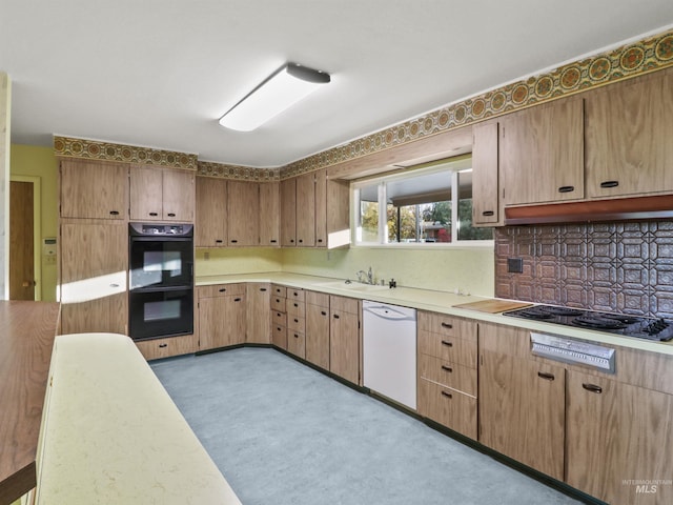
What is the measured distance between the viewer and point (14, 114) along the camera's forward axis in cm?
312

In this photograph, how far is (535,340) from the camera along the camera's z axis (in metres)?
2.16

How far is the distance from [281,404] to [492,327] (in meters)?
1.90

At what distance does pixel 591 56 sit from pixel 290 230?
3.76 meters

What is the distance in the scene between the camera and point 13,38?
2.01 meters

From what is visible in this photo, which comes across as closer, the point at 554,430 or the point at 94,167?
the point at 554,430

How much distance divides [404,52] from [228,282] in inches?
141

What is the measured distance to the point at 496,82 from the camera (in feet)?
8.46

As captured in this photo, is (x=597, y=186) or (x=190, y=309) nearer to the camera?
(x=597, y=186)

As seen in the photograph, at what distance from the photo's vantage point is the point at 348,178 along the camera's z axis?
433 centimetres

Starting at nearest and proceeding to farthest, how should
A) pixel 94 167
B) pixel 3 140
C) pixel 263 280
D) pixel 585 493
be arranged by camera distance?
pixel 585 493
pixel 3 140
pixel 94 167
pixel 263 280

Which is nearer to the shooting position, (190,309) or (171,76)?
(171,76)

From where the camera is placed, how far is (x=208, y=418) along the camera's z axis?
2982 millimetres

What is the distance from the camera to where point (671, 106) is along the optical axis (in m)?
1.92

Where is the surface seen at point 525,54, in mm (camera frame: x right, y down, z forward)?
(1114, -1170, 2199)

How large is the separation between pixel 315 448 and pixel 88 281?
2992 mm

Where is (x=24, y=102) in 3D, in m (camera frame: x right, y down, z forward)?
(-2.41, -1.16, 2.88)

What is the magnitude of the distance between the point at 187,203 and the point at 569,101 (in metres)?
3.95

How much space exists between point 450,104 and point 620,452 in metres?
2.49

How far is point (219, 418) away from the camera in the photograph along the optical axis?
2.98m

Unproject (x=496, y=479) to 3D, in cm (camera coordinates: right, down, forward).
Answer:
(95, 135, 221)

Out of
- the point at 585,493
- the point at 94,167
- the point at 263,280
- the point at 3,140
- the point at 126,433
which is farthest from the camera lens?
the point at 263,280

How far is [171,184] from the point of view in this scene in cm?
443
